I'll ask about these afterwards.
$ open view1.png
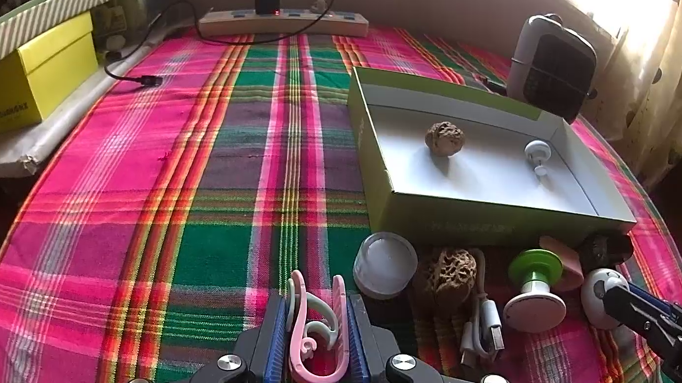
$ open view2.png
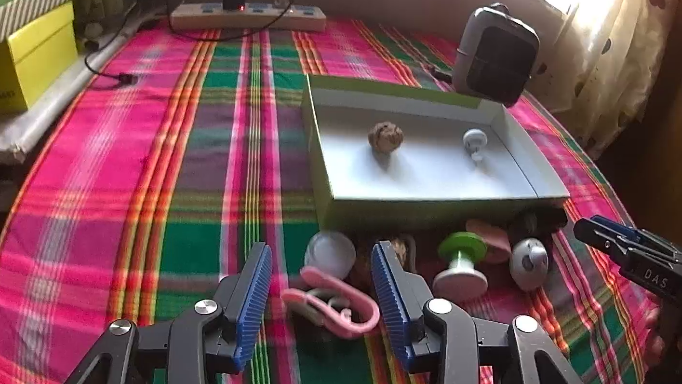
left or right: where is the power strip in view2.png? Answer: left
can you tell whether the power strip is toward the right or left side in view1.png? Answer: left
